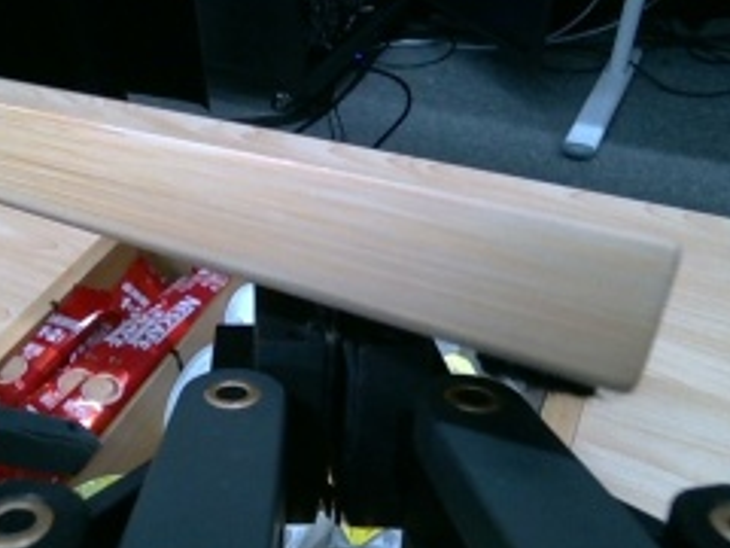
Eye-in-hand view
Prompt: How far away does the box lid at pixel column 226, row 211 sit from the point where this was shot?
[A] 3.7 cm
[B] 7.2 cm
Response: B

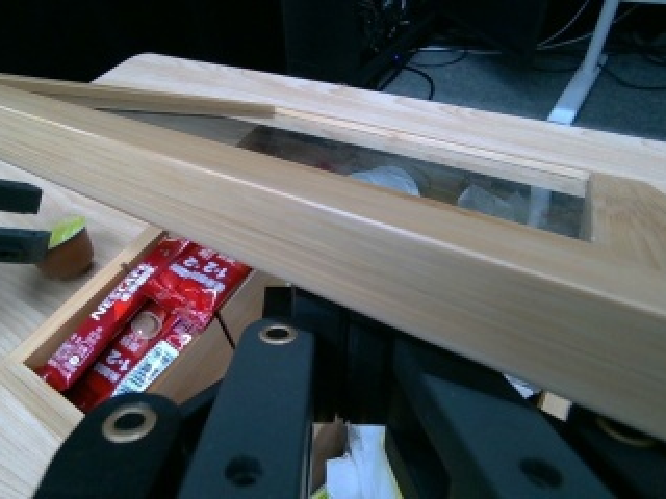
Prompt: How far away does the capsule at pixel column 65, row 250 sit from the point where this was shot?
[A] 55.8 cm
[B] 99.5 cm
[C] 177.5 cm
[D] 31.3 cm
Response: D

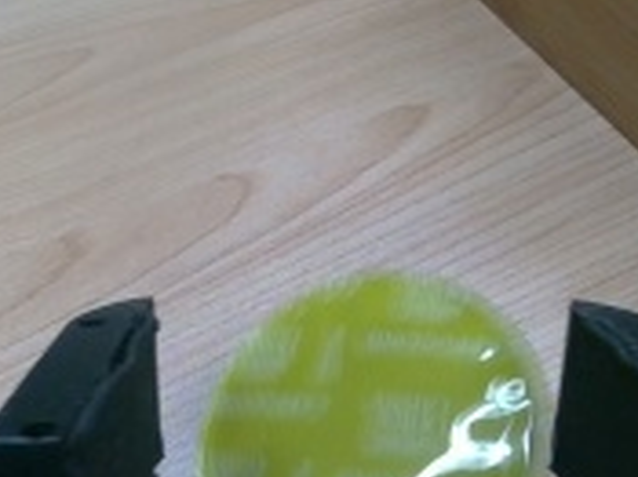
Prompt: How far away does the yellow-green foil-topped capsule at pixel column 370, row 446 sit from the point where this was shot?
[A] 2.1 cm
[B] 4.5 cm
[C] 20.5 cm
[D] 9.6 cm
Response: D

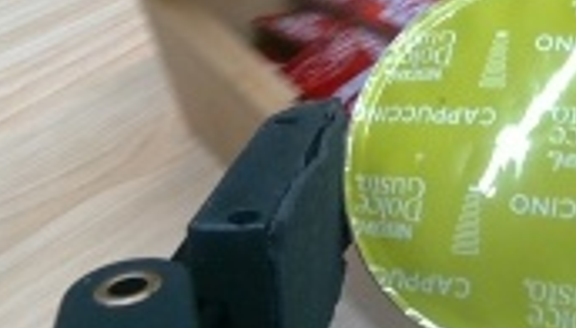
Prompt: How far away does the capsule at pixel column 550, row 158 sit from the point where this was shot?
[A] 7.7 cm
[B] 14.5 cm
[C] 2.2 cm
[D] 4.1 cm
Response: A

